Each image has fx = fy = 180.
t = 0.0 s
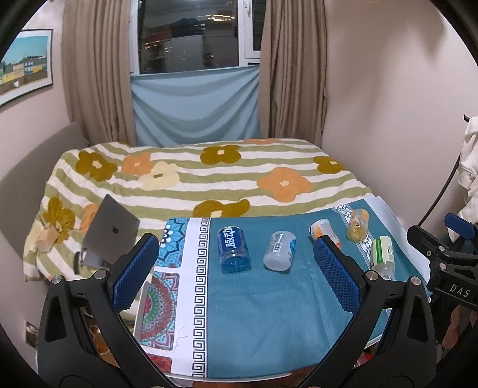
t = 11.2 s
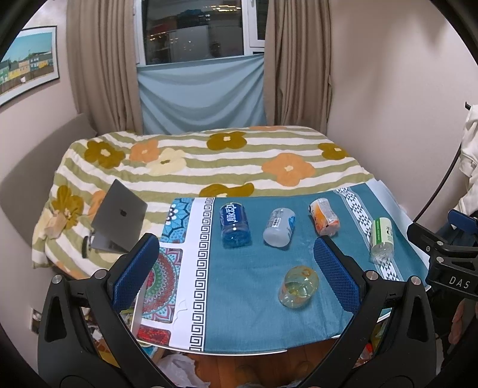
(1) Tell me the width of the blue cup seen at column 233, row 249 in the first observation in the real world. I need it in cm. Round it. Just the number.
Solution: 6
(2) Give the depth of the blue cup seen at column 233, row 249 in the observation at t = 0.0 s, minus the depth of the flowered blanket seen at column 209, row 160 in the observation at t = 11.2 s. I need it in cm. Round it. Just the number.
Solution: -66
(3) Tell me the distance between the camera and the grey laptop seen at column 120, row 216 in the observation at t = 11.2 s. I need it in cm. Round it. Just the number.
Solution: 61
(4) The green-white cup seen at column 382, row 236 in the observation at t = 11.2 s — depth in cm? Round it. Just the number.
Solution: 31
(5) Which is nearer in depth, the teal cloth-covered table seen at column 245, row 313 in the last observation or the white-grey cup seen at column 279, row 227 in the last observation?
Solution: teal cloth-covered table
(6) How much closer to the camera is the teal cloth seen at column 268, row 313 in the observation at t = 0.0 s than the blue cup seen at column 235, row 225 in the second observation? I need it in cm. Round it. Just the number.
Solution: 9
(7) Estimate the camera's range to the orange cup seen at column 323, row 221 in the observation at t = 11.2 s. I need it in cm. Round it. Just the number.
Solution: 38
